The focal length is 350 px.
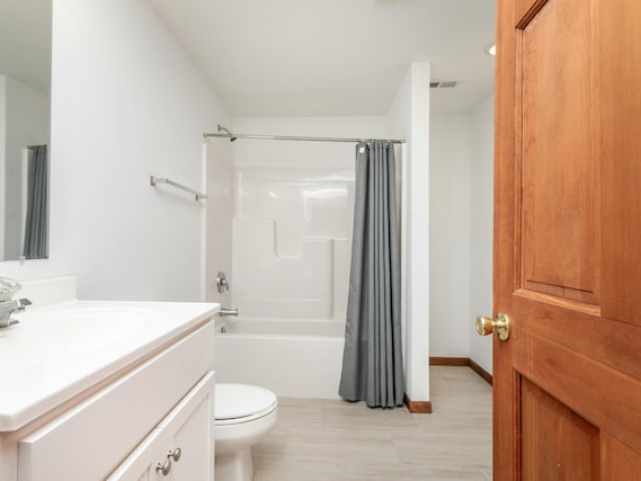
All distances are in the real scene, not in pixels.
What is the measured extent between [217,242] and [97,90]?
159 centimetres

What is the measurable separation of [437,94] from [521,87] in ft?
7.29

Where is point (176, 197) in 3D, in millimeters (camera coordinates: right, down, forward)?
(-855, -254, 2052)

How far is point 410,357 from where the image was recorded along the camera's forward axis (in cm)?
232

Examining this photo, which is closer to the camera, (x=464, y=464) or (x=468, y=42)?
(x=464, y=464)

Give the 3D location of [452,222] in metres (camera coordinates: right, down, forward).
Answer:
(1.20, -0.16, 3.22)

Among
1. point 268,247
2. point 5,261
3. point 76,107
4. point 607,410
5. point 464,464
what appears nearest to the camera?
point 607,410

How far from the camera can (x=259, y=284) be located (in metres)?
3.28

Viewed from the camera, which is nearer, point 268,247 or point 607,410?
point 607,410

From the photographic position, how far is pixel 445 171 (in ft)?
10.6

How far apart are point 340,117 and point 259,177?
956 mm

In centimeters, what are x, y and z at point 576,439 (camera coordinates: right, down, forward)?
(45, 35, 63)

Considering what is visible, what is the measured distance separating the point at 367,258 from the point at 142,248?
1434mm

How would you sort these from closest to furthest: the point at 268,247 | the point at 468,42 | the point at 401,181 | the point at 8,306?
the point at 8,306 → the point at 468,42 → the point at 401,181 → the point at 268,247

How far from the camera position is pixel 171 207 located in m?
1.99

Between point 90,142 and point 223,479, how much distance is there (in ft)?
4.83

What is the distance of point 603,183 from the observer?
22.0 inches

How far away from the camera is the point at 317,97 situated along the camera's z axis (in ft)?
9.46

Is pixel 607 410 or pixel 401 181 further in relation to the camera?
pixel 401 181

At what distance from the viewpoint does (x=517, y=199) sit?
830 mm

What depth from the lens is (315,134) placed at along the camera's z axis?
3342 millimetres

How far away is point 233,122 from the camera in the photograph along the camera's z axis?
3320 millimetres

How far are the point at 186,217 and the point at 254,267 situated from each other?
117cm
